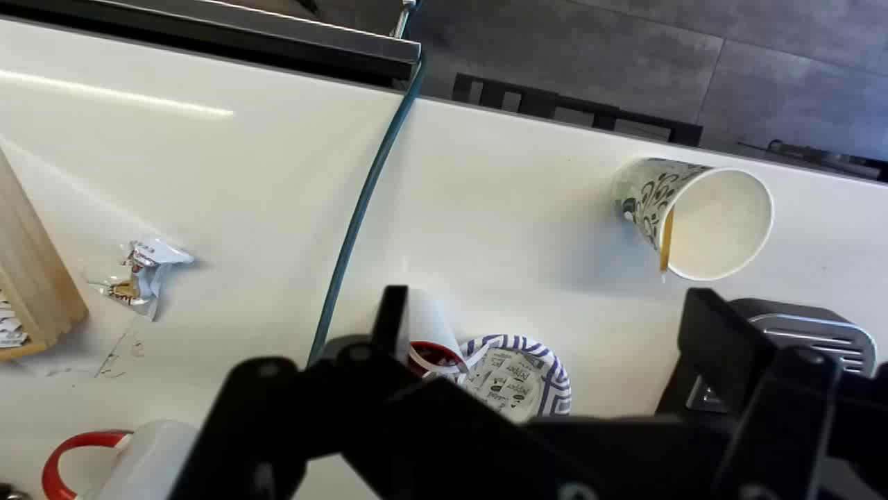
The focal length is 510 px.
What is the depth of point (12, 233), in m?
0.383
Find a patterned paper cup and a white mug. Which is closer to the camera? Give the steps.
Patterned paper cup: at (719, 198), depth ≈ 40.5 cm
White mug: at (155, 446), depth ≈ 45.6 cm
Compare the depths: 40.5 < 45.6
Answer: patterned paper cup
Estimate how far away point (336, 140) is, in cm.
42.7
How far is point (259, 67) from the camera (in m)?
0.404
